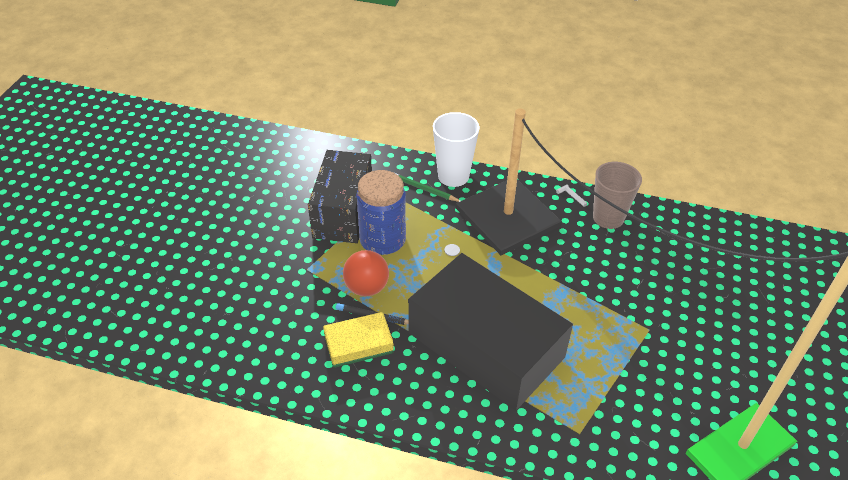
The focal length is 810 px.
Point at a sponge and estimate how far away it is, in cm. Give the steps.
Position in the image: (358, 339)
Edges: (327, 347), (389, 331)
Size in pixels = sqrt((389 - 327)^2 + (347 - 331)^2) = 64 px
Actual size: about 8.7 cm
Distance from the camera = focal length * actual size / size in pixels = 810 * 8.7 / 64 = 110.1 cm
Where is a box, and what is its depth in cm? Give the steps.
Position in the image: (489, 329)
Edges: (427, 282), (550, 371)
Size in pixels = sqrt((550 - 427)^2 + (371 - 282)^2) = 152 px
Actual size: about 20.2 cm
Distance from the camera = focal length * actual size / size in pixels = 810 * 20.2 / 152 = 107.6 cm
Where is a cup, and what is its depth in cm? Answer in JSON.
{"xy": [617, 181], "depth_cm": 127.5}
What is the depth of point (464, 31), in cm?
283.5
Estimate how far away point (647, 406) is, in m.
1.06
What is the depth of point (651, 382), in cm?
108.3
